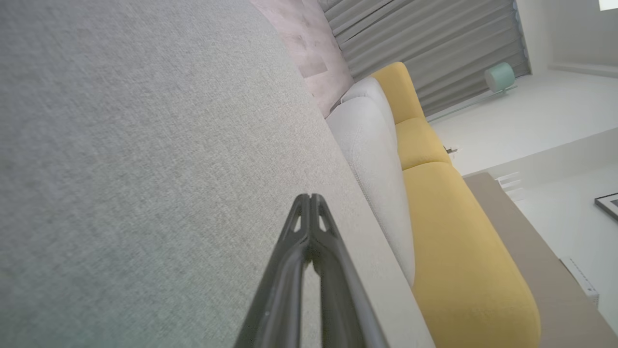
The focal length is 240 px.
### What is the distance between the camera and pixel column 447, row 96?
about 3296 mm

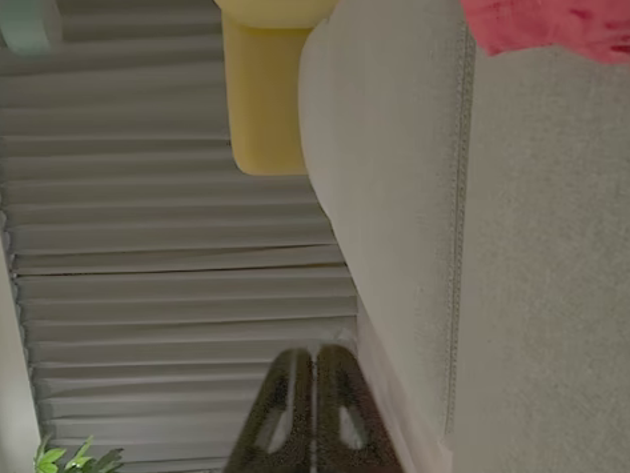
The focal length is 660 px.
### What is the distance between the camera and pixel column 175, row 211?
about 3836 mm

